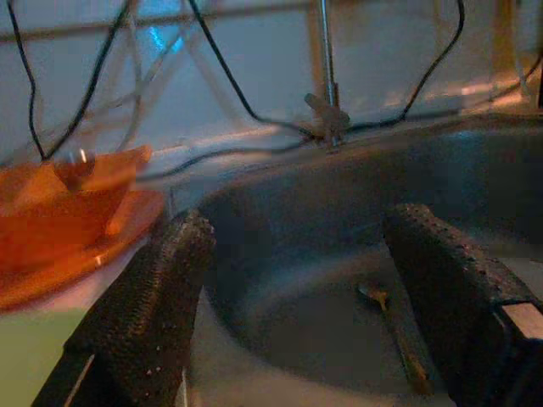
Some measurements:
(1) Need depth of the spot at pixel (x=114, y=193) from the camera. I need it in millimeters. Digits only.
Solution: 264
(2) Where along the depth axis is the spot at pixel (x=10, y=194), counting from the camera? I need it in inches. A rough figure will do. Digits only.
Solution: 13
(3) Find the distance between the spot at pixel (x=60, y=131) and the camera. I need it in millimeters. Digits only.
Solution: 418
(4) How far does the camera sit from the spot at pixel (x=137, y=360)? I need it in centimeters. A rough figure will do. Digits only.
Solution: 6
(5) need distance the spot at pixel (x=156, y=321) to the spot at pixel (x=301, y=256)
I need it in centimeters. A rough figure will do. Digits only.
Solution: 42
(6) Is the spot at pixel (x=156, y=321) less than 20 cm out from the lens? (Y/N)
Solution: Y
